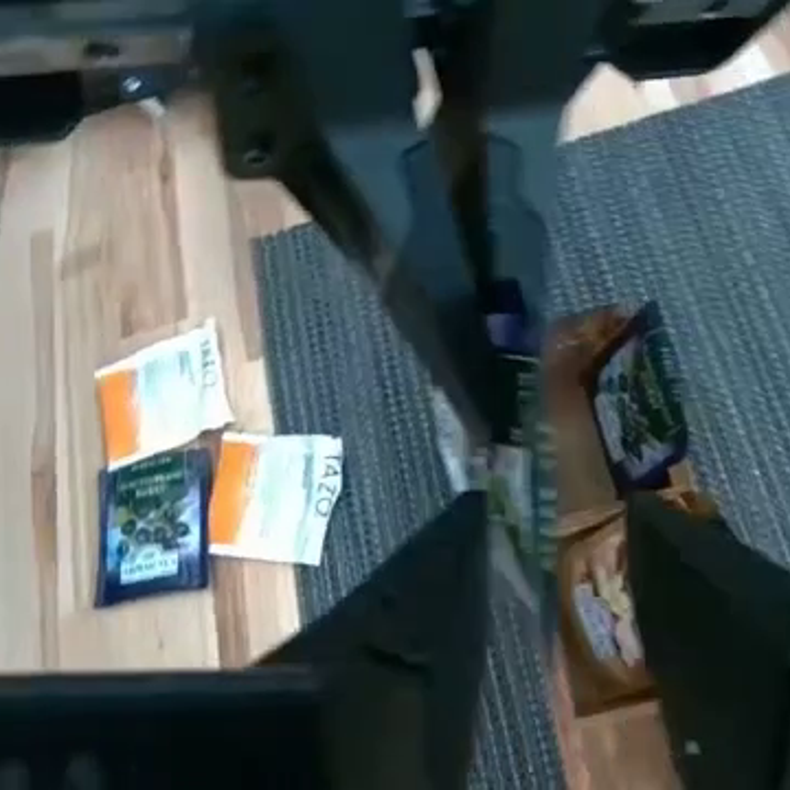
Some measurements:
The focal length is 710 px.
lateral/vertical alignment correction for the sachet at x=505, y=407
Answer:
0.4 in left / 0.4 in up
how far is the hand from the tray at x=615, y=475 at the finger tips
Answer:
approximately 8.8 in
How far must the end effector move forward until its tips are level with the sachet at x=505, y=407?
Answer:
approximately 0.8 in
